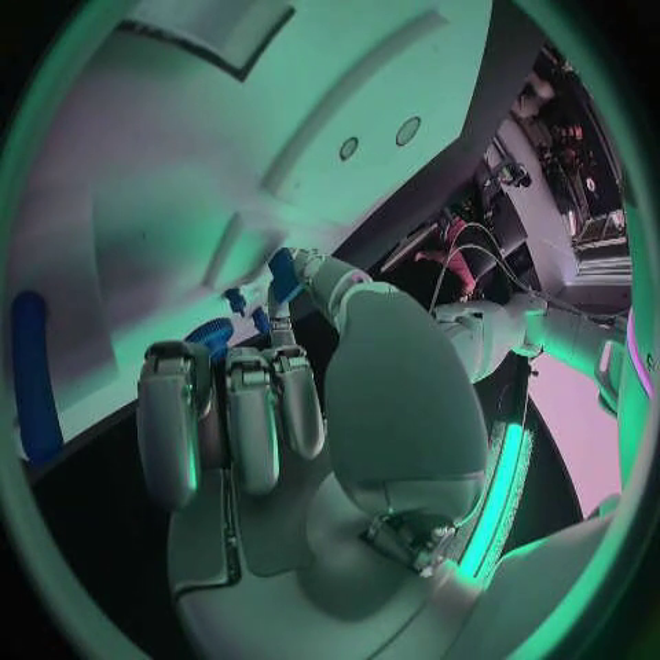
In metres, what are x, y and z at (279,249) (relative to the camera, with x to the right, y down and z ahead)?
(-0.031, -0.045, 0.122)

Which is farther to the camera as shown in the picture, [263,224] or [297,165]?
[263,224]

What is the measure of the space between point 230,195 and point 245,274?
6.5cm

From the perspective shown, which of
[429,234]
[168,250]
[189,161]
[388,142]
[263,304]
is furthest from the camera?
[429,234]

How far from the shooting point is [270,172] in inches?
2.87

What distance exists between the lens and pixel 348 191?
4.81 inches

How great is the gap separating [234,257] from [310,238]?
0.224ft

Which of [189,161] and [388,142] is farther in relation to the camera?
[388,142]

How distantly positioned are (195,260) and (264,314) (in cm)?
14.0

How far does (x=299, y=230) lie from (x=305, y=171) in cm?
5.0

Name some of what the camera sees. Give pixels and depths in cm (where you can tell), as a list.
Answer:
- long blue bar [32,373]
- gear [213,334]: 15.5 cm
- board [153,206]

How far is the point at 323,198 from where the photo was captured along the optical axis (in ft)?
0.367

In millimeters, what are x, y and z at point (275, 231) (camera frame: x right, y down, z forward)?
(-32, -52, 113)

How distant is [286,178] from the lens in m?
0.077

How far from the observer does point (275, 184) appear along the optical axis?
0.258 feet

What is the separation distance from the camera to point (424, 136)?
102mm

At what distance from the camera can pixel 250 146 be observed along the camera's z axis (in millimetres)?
56

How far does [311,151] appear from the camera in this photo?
70 mm
